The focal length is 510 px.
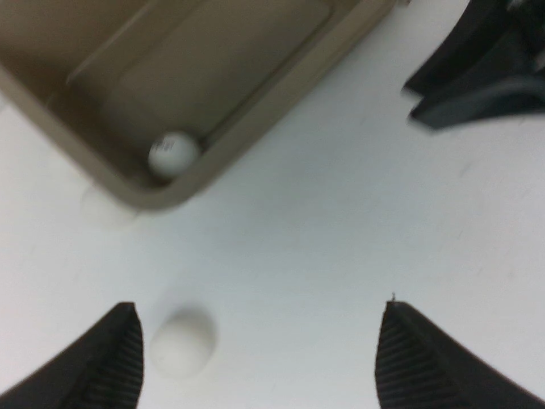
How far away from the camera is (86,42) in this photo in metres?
0.426

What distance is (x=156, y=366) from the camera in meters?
0.356

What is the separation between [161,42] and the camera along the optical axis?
454 millimetres

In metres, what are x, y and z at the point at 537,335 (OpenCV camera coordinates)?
(0.170, 0.084, 0.337)

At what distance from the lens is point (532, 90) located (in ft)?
0.742

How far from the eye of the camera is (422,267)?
36.0 cm

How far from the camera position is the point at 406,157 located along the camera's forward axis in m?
0.391

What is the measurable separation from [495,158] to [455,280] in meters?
0.098

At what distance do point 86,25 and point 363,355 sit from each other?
334 millimetres

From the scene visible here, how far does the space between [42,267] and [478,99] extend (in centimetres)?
32.5

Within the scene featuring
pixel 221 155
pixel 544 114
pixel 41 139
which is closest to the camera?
pixel 544 114

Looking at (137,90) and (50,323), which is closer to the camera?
(50,323)

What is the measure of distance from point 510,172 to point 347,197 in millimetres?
116

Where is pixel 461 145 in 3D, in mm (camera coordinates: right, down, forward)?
(140, -44, 389)

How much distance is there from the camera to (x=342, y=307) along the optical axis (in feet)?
1.168

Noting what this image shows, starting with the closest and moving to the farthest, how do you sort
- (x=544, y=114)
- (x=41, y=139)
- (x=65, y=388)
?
(x=65, y=388) < (x=544, y=114) < (x=41, y=139)

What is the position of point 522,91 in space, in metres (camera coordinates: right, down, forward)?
(0.109, -0.049, 0.230)

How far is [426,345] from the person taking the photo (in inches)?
3.72

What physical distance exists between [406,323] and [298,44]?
370 mm

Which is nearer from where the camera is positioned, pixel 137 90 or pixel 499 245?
pixel 499 245

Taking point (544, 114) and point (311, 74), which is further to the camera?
point (311, 74)

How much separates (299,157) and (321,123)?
0.034 metres

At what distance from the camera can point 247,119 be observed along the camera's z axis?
311 millimetres
